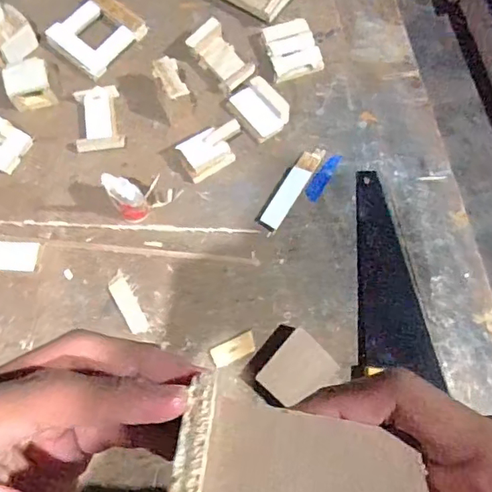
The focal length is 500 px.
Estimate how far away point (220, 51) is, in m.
0.734
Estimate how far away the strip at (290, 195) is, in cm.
71.2
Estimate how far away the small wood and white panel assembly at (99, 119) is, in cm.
73.8
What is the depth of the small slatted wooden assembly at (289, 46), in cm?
75.4
